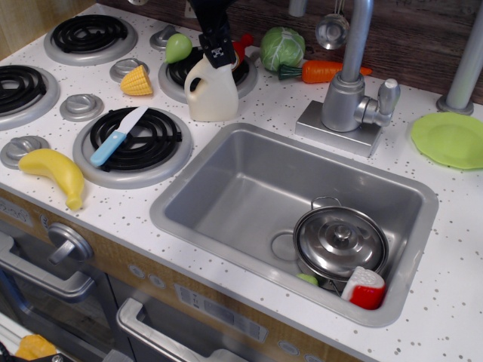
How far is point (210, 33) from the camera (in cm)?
42.8
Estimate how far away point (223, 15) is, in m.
0.508
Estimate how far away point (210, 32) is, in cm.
42.8
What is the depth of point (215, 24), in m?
0.431
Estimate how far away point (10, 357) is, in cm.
26.1
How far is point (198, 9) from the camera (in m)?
0.444
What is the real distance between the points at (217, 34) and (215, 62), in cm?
4.5
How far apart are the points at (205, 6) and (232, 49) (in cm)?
4.9
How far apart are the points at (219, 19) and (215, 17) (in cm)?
0.5
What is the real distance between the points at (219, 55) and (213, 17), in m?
0.049
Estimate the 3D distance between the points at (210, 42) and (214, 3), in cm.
3.7
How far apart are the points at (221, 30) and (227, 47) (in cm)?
1.9
